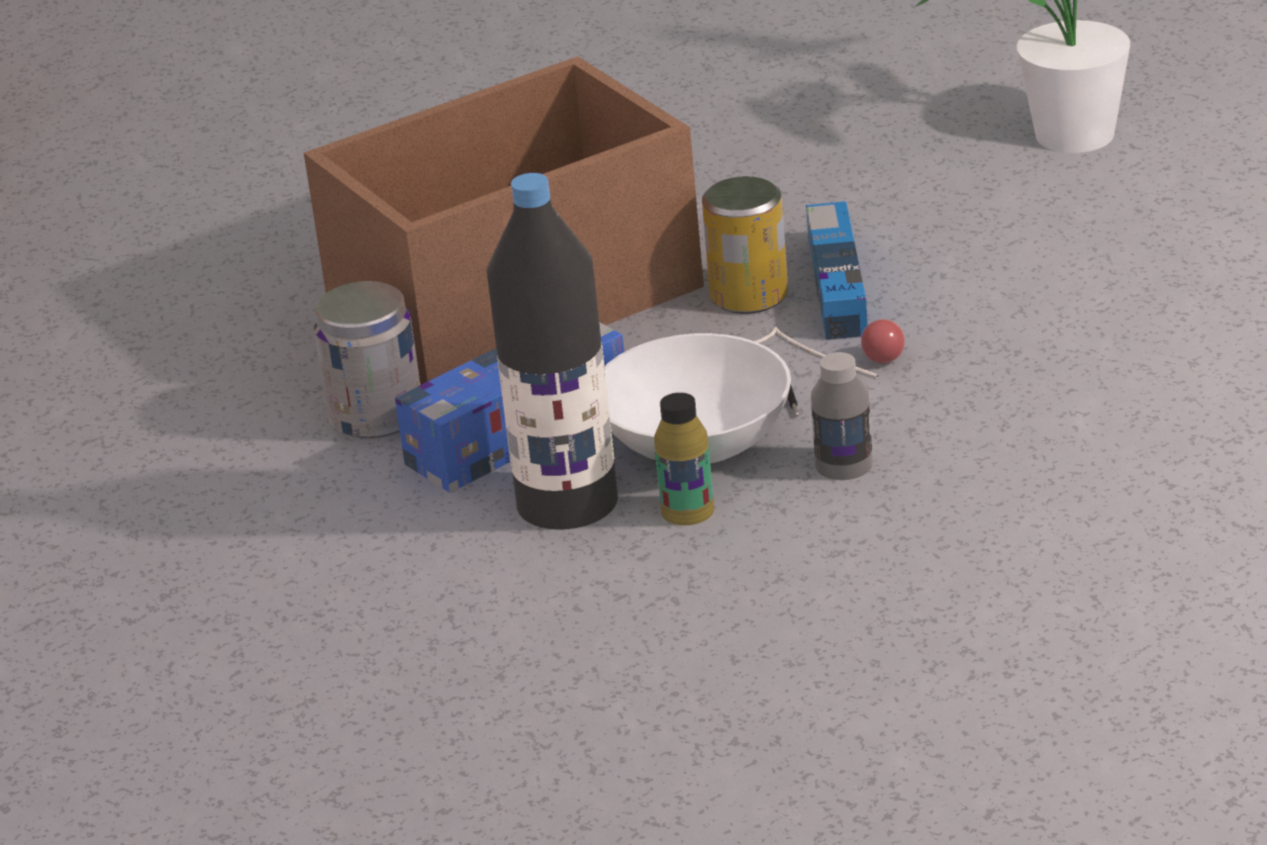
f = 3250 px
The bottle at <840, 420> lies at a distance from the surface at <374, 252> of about 48 cm.
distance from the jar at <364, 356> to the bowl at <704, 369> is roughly 30 cm
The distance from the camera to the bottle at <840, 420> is 275 cm.
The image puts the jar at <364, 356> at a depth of 285 cm.
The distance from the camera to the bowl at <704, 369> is 290 cm.
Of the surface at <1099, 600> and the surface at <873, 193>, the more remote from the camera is the surface at <873, 193>.
